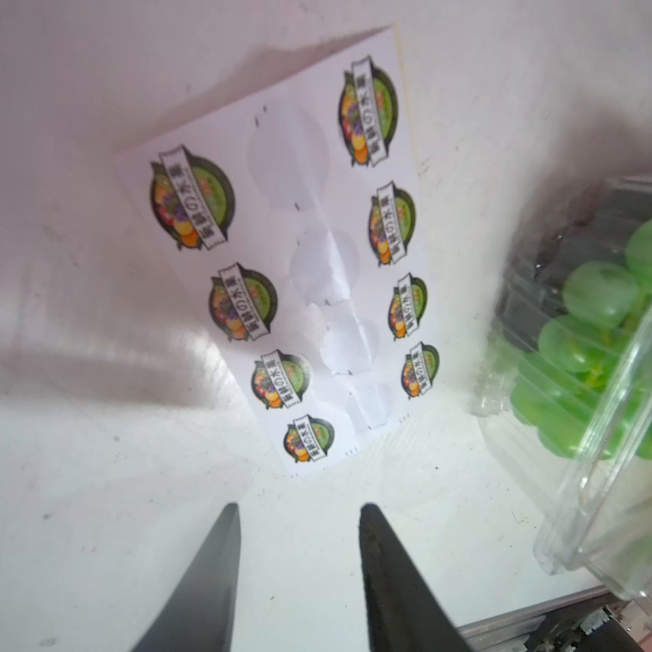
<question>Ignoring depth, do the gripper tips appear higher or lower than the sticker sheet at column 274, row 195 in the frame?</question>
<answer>lower</answer>
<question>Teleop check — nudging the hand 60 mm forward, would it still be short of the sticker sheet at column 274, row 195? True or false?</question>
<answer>false</answer>
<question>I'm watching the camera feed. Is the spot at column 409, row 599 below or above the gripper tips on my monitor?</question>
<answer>below</answer>
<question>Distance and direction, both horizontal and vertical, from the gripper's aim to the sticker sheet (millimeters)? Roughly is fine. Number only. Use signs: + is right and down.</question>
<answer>-7, -72</answer>
